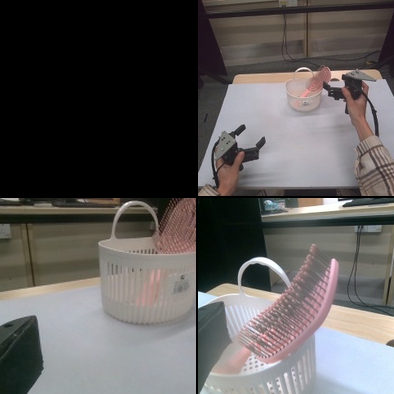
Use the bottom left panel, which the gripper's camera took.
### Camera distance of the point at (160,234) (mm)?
383 millimetres

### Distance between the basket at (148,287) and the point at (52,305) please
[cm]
16.1 centimetres

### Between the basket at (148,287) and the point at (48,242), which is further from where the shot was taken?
the point at (48,242)

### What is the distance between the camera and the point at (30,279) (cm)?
155.7 centimetres

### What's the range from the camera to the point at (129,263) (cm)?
29.9 centimetres

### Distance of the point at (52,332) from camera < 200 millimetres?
no

